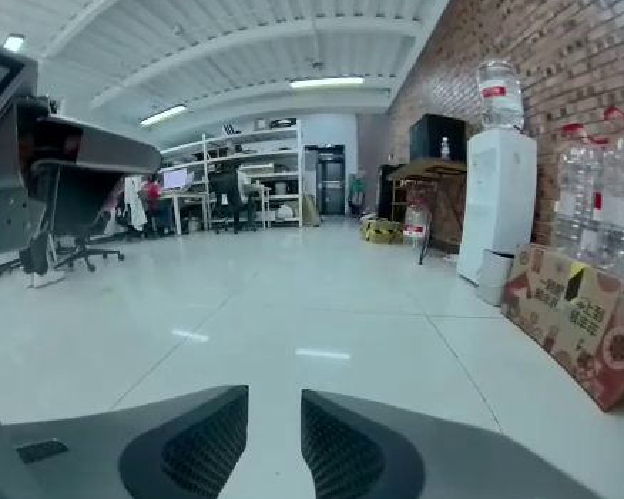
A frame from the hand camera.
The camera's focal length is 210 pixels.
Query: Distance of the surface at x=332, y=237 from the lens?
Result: 2.85 m
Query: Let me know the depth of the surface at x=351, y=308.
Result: 0.81 m
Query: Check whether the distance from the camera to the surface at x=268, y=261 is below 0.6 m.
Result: No
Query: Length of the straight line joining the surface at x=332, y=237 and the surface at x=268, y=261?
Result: 1.46 m
